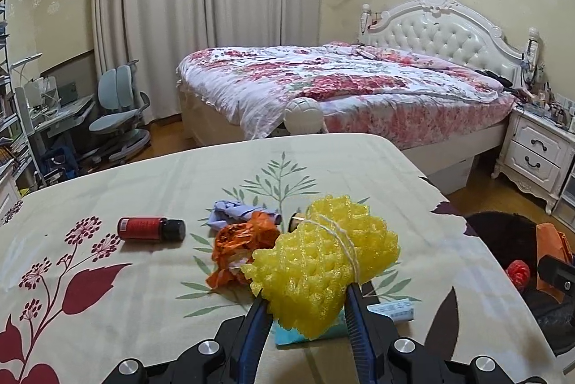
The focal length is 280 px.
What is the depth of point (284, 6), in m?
2.32
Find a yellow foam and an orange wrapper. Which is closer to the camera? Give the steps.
Yellow foam: pixel (305, 274), depth ≈ 10.3 cm
Orange wrapper: pixel (236, 242), depth ≈ 18.9 cm
Comparison: 10.3 < 18.9
Answer: yellow foam
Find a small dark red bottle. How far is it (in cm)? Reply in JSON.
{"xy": [131, 228], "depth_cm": 22.5}
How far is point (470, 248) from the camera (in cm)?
24.1
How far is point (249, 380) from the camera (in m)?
0.07
